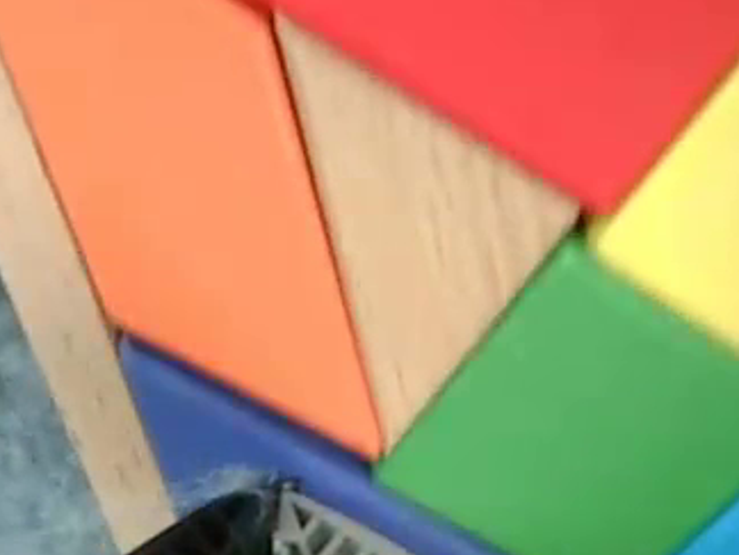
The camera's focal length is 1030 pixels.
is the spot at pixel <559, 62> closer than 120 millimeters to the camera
Yes.

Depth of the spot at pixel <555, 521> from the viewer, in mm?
Roughly 114 millimeters from the viewpoint.

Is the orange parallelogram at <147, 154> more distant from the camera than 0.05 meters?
Yes.

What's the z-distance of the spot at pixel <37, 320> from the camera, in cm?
Roughly 10.8 centimeters from the viewpoint.

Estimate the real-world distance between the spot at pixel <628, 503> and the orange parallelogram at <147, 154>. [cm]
The distance is about 6.3 centimeters.

